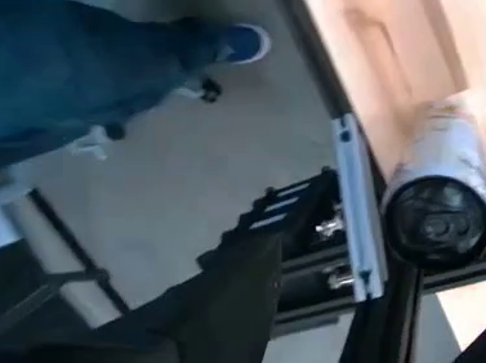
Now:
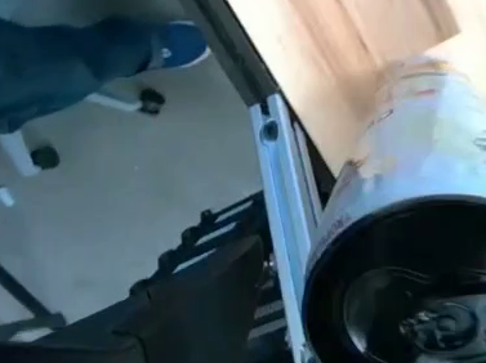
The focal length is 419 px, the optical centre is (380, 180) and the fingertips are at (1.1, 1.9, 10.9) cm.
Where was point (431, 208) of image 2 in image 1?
[437, 179]
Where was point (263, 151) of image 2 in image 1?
[339, 148]
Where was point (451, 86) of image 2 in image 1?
[455, 127]
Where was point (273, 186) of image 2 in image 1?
[346, 171]
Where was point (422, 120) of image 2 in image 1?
[436, 145]
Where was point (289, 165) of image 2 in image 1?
[356, 159]
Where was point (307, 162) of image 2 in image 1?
[367, 159]
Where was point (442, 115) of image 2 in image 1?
[446, 143]
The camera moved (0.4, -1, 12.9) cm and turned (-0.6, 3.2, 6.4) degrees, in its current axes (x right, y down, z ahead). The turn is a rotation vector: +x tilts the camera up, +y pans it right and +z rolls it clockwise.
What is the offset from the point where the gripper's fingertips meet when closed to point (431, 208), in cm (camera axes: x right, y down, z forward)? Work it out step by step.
Match in image 1: (437, 179)
Lens distortion: small
With the camera's turn undone = (437, 179) rotated by (0.6, -3.2, -6.4) degrees = (413, 170)
Shift in y = 170 - 208 = -38 px
Pixels from centre = 170 - 180 = -10 px
Depth = (focal length × move down - pixels from centre × move ahead) / shift = (419 × (-1) - (-10) × 12.9) / (-38) = (-419 - (-129)) / (-38) = -290 / (-38) = 7.6 cm
Right of the camera = (x - centre x) × depth / focal length = (431 - 380) × 7.6 / 419 = 0.9 cm
Down from the camera = (y - centre y) × depth / focal length = (208 - 180) × 7.6 / 419 = 0.5 cm
From the fingertips = (right, down, depth) - fingertips = (0.9, 0.5, 7.6) - (1.1, 1.9, 10.9) = (-0.2, -1.4, -3.3) cm
Between the fingers? no
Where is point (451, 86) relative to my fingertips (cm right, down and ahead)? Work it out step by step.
Match in image 1: (455, 127)
Lens distortion: small
With the camera's turn undone = (455, 127) rotated by (0.6, -3.2, -6.4) degrees = (425, 116)
Shift in y = 116 - 86 = 30 px
Pixels from centre = 116 - 180 = -64 px
Depth = (focal length × move down - pixels from centre × move ahead) / shift = (419 × (-1) - (-64) × 12.9) / 30 = (-419 - (-825.6)) / 30 = 406.6 / 30 = 13.6 cm
Right of the camera = (x - centre x) × depth / focal length = (451 - 380) × 13.6 / 419 = 2.3 cm
Down from the camera = (y - centre y) × depth / focal length = (86 - 180) × 13.6 / 419 = -3.1 cm
From the fingertips = (right, down, depth) - fingertips = (2.3, -3.1, 13.6) - (1.1, 1.9, 10.9) = (1.2, -5.0, 2.7) cm
Between the fingers? no
